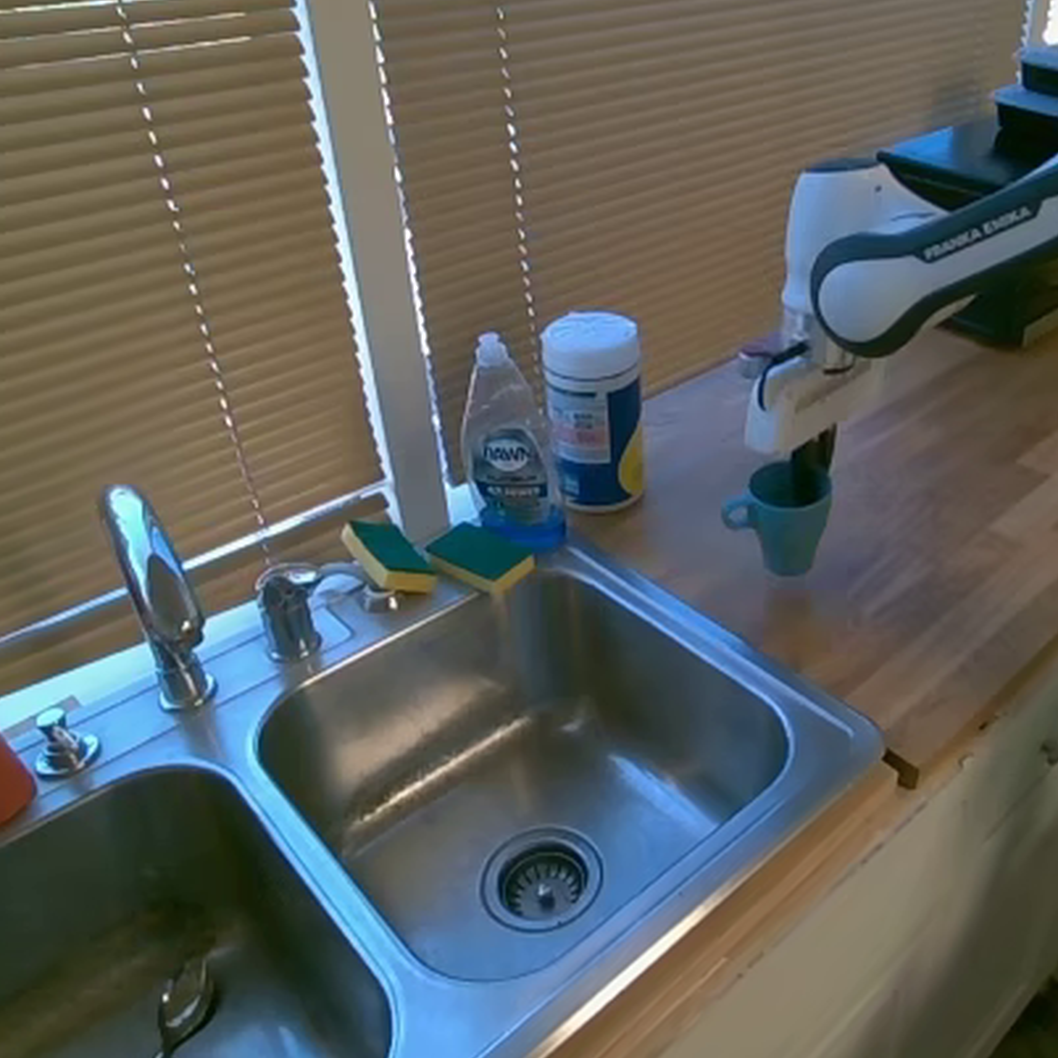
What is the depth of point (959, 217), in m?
0.76
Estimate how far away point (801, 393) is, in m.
0.96
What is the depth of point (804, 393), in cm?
96.5
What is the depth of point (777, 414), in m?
0.94
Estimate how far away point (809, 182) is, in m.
0.91
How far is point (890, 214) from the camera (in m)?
0.89
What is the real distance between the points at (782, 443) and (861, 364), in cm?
14.1
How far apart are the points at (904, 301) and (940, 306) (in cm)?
2.7
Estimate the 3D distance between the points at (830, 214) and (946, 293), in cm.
16.0
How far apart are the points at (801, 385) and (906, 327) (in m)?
0.16
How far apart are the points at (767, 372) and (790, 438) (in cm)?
7.2
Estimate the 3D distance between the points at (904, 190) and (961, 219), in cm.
14.2
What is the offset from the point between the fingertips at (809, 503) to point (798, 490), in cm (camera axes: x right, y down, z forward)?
-1.2, -1.4, -1.2
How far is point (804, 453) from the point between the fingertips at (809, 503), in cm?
6.9
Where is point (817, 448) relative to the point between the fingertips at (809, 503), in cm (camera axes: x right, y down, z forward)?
0.2, -5.6, -4.7
